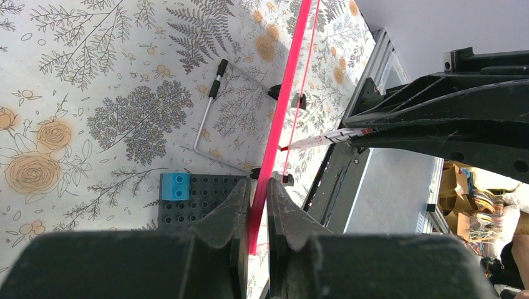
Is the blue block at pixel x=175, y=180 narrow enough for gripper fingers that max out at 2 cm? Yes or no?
No.

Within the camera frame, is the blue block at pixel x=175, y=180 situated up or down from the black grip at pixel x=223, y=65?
down

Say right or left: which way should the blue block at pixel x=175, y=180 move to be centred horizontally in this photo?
right

